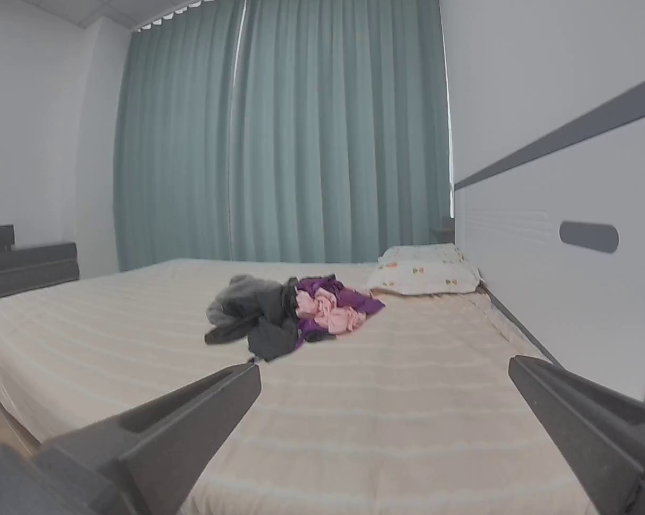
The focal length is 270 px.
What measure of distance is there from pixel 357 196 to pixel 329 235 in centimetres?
35.2

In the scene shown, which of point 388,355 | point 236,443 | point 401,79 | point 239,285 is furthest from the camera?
point 401,79

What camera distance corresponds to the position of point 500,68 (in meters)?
0.572

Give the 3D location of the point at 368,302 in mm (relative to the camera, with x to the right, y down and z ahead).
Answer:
(134, 137, 815)

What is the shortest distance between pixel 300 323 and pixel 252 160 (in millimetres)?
1692

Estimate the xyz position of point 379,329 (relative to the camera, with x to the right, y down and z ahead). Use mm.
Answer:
(145, 192, 708)

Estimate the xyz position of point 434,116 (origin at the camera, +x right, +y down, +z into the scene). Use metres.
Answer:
(0.760, -0.990, 1.653)

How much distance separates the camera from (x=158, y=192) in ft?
8.073

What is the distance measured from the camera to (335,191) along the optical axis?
1.945m

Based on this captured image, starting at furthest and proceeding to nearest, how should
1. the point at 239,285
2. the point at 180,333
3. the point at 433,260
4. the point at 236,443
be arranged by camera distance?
the point at 433,260 > the point at 239,285 > the point at 180,333 > the point at 236,443

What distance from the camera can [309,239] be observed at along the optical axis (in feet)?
6.766

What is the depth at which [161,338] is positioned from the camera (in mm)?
711

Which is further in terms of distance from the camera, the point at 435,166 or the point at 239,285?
the point at 435,166

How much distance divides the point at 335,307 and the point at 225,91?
2.198 m

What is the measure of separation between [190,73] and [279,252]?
1.898 meters

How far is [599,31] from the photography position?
16.7 centimetres

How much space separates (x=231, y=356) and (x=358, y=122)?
1.735m

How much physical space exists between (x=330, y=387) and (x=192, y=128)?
2.504 meters

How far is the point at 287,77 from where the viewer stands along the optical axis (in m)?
1.899

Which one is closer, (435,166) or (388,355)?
(388,355)

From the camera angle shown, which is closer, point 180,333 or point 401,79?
point 180,333

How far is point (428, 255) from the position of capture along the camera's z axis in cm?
118.8

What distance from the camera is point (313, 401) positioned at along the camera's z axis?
1.483 ft
